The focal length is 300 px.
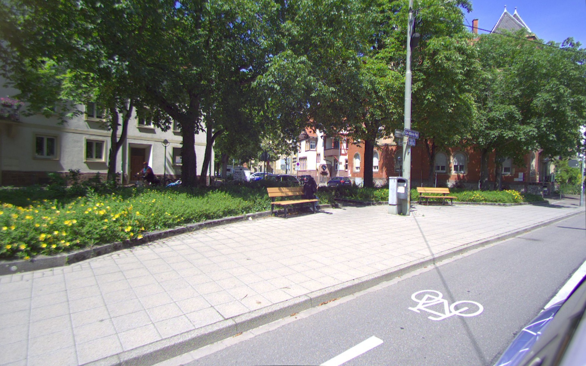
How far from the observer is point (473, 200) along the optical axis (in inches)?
644

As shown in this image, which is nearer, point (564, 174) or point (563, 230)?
point (563, 230)

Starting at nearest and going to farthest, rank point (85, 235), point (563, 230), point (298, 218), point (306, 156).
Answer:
point (85, 235)
point (298, 218)
point (563, 230)
point (306, 156)

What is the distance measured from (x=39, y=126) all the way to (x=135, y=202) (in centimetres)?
1991

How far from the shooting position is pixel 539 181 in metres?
32.6

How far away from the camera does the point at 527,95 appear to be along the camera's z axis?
64.4 feet

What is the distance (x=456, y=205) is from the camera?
14.7 meters

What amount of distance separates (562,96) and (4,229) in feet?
80.7

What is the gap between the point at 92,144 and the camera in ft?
76.1

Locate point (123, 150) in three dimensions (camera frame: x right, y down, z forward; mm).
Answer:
(-13528, -2267, 24696)

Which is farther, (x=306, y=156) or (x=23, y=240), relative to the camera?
(x=306, y=156)

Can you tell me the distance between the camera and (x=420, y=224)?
8.89 metres

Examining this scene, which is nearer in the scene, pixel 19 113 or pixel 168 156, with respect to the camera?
pixel 19 113

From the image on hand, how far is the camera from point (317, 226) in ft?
24.8

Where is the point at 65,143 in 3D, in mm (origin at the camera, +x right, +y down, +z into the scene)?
(-15957, -2465, 21663)

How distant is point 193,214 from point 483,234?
733 centimetres

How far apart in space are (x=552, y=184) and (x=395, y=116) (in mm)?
29038

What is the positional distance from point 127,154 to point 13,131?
7.36m

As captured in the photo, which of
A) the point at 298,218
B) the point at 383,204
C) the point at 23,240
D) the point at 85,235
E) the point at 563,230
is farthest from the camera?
the point at 383,204

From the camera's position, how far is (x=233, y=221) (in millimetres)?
7700

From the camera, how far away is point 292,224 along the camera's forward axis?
303 inches

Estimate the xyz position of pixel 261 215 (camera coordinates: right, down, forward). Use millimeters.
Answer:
(-792, 1002, 8732)

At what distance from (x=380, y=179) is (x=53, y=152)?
104 ft
